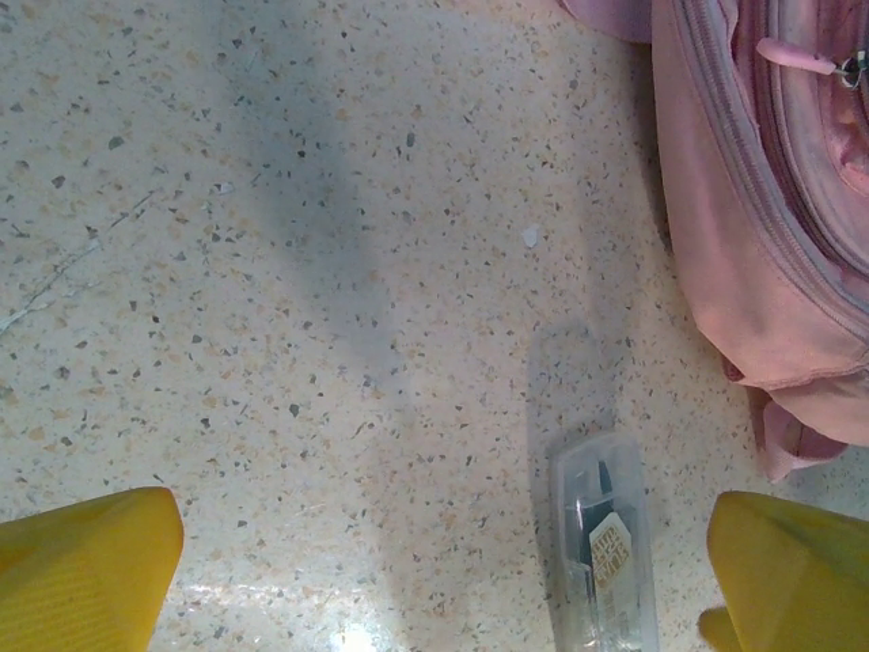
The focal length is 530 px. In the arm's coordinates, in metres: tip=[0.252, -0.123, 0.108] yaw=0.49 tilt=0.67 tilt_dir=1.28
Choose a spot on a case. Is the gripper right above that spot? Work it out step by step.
Case: at (604, 557)
Spot straight below the gripper: (301, 422)
Gap right in the image ≈ 0.135 m
Gap up in the image ≈ -0.073 m
Image right, in the arm's axes = (cos(yaw), sin(yaw)) = (cos(0.49), sin(0.49)) = (0.882, 0.471)
Image up, in the arm's axes = (-sin(yaw), cos(yaw)) = (-0.471, 0.882)
Move = gap right · image right + gap up · image up = 0.135 · (0.882, 0.471) + (-0.073) · (-0.471, 0.882) = (0.153, -0.001) m
Target = tip + move = (0.252, -0.123) + (0.153, -0.001) = (0.405, -0.124) m
Length of the move = √(0.153² + (-0.001)²) = 0.153 m
Lined up (within 0.02 m)? 0.153 ≥ 0.02, so no
